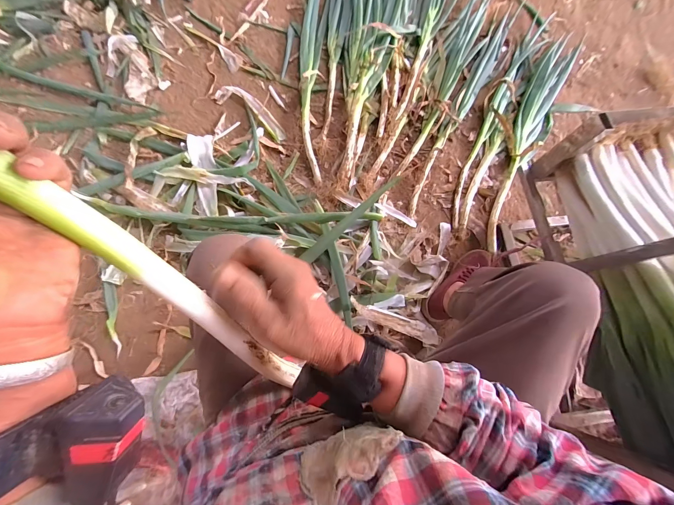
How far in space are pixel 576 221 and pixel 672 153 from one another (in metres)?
0.199

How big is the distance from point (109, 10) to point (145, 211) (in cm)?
71.0

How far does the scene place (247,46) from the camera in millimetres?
942

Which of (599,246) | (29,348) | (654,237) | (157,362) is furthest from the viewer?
(157,362)

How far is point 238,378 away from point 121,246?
215 mm

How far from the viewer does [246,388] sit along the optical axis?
33.8 cm

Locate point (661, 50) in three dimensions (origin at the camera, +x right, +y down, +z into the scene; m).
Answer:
(1.088, -0.678, 0.978)

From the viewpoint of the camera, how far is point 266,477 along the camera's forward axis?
0.249m

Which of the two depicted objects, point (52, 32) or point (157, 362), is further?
point (52, 32)

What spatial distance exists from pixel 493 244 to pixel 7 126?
2.904 feet

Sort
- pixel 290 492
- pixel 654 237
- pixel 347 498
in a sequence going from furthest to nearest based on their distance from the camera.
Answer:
pixel 654 237 > pixel 290 492 > pixel 347 498

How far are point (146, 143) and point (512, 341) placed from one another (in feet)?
3.218

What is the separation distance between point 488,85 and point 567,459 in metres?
1.001

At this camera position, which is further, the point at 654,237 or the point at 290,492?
the point at 654,237

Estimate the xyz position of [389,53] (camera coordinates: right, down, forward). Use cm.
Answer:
(16.3, -61.5, 90.1)

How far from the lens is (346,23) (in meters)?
0.939

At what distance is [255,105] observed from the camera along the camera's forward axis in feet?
2.864

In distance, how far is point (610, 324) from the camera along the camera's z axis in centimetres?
55.2

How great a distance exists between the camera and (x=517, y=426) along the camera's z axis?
23.6cm

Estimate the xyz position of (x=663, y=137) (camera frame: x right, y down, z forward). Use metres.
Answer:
(0.649, -0.228, 0.579)

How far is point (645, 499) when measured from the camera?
0.640 feet

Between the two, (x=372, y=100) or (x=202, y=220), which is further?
(x=372, y=100)

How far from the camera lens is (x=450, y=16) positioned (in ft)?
3.202
